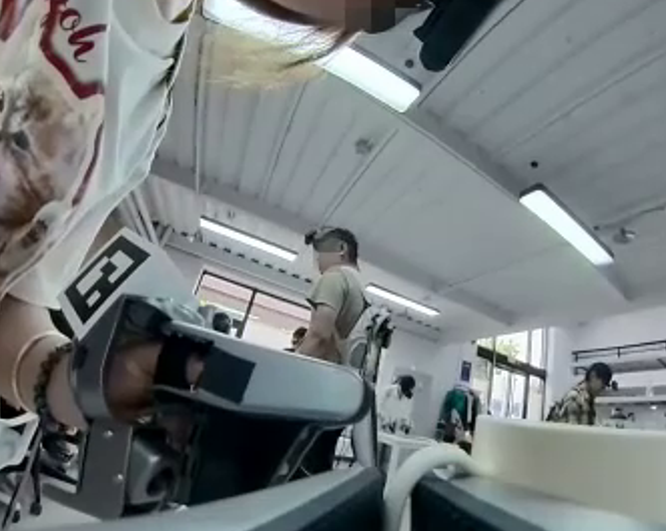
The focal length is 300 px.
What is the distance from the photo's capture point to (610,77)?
47.90 inches

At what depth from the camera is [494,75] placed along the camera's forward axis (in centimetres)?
157.1

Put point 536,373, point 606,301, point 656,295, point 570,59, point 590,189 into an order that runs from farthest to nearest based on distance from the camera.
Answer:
1. point 536,373
2. point 606,301
3. point 656,295
4. point 590,189
5. point 570,59

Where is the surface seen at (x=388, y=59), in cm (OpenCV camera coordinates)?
(28.9, -128.9, 174.0)

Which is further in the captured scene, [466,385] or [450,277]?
[466,385]

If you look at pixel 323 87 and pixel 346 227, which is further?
pixel 346 227

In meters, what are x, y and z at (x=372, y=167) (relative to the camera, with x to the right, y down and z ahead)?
(0.320, -0.859, 2.631)

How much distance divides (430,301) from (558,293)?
6.071ft

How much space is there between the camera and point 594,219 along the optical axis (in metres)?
2.139

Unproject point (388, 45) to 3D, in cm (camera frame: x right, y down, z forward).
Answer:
(27.3, -133.3, 166.1)

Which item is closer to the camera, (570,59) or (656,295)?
(570,59)

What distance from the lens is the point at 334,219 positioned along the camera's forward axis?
3504 millimetres

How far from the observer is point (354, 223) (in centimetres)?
346.7

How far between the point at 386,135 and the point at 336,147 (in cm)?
45.4

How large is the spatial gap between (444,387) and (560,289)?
2.710 m

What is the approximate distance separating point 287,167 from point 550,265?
9.765ft

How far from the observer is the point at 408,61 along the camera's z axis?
170.7 cm

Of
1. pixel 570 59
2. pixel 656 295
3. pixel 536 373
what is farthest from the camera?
pixel 536 373

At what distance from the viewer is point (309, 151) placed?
2673 mm

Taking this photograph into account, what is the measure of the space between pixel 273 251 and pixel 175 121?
5.713 feet

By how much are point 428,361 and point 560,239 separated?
3110 millimetres

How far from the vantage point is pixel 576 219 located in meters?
1.799

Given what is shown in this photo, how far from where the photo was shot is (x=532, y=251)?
2839 millimetres
